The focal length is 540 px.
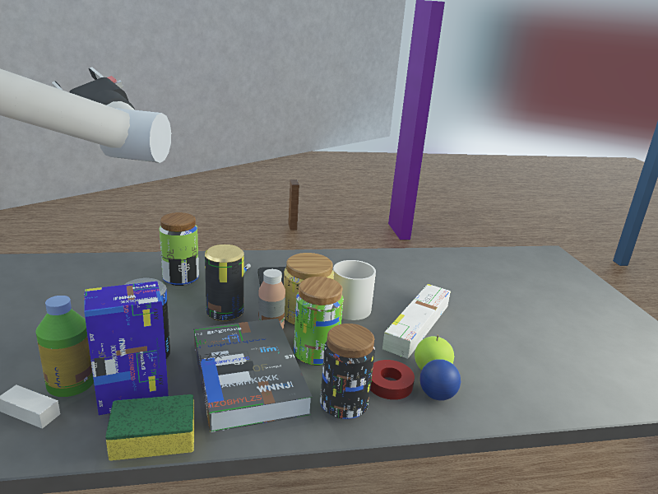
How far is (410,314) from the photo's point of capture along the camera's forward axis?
0.95 meters

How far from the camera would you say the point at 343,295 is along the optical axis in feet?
3.17

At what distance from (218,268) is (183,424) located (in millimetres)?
298

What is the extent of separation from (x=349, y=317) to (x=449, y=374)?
0.25 m

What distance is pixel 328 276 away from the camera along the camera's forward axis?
92.9 centimetres

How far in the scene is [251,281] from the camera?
1.09 metres

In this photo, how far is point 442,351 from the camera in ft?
2.71

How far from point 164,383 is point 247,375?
0.375 feet

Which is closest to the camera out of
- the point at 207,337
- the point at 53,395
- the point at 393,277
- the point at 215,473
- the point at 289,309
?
the point at 215,473

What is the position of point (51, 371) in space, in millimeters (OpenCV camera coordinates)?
(-376, 169, 735)

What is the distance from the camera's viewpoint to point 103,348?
686mm

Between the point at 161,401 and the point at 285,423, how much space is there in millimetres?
166

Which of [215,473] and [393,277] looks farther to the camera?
[393,277]

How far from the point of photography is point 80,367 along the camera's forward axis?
747 mm

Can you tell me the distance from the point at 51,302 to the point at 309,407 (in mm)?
373

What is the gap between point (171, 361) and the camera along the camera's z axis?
841mm

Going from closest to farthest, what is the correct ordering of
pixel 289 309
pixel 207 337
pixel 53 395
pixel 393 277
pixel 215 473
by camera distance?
pixel 215 473 < pixel 53 395 < pixel 207 337 < pixel 289 309 < pixel 393 277

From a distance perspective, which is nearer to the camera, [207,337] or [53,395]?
[53,395]

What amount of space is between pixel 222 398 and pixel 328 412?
0.15 m

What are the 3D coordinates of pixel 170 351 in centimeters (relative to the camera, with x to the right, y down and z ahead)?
(-25.1, 16.6, 86.1)

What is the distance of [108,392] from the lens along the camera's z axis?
0.71 metres

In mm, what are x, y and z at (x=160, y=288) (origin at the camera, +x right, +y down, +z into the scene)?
(-247, 61, 798)
